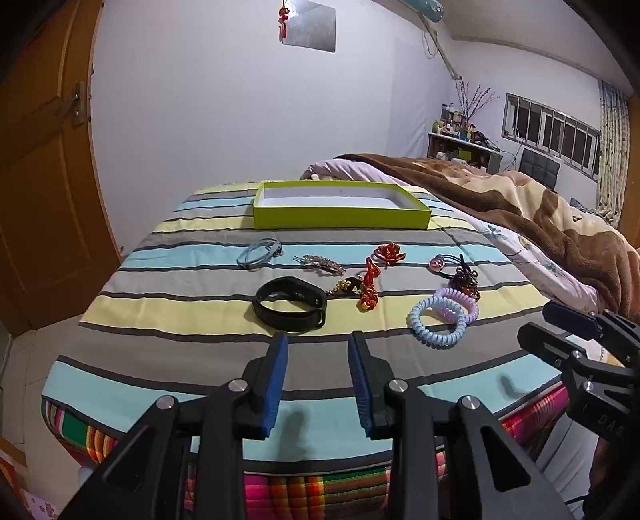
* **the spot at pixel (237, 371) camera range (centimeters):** 16
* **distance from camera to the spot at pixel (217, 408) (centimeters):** 6
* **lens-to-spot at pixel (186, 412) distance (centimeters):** 7
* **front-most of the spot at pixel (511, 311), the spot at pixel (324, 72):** spot at pixel (511, 311)
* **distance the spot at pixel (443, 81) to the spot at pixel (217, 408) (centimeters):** 305
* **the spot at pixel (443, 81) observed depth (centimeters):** 176
